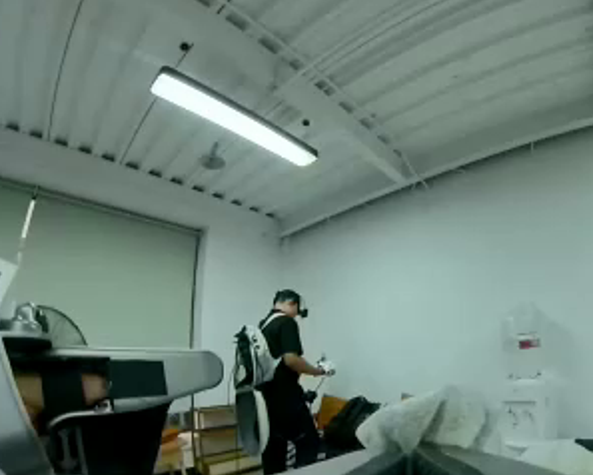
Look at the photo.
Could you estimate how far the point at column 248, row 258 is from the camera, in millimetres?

3664 mm

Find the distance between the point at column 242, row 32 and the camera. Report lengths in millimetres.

1727 mm

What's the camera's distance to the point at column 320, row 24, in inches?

64.8 in

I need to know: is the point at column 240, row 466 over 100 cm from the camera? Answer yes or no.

yes

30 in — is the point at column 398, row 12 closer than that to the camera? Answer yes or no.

no

